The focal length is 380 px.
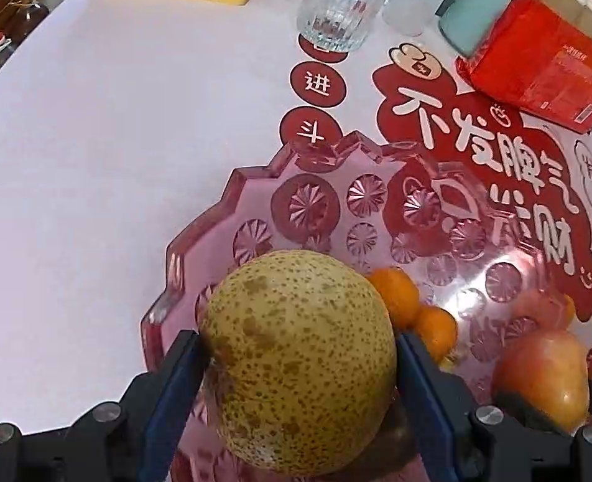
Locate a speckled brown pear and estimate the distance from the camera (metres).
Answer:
[299,362], 0.094 metres

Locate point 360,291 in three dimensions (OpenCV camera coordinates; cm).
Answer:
(1.9, 1.5, 11.1)

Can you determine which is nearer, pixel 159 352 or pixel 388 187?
pixel 159 352

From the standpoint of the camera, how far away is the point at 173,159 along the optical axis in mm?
272

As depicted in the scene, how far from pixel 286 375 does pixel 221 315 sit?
2.7cm

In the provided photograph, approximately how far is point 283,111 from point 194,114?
77 mm

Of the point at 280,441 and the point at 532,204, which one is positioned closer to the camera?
the point at 280,441

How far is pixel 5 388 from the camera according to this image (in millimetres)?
175

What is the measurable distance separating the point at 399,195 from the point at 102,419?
8.91 inches

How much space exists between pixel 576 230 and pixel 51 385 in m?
0.548

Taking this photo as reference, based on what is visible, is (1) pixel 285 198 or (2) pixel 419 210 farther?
(2) pixel 419 210

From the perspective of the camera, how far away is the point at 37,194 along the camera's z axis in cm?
23.1

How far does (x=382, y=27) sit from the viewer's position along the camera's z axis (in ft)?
1.407

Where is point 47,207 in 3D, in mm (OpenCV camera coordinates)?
(-176, -24, 229)

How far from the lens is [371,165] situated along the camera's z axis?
0.240 meters

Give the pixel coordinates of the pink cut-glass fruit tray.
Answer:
(296, 200)

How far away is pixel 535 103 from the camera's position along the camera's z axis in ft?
1.382

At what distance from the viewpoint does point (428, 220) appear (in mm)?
261

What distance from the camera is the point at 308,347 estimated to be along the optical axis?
95 millimetres
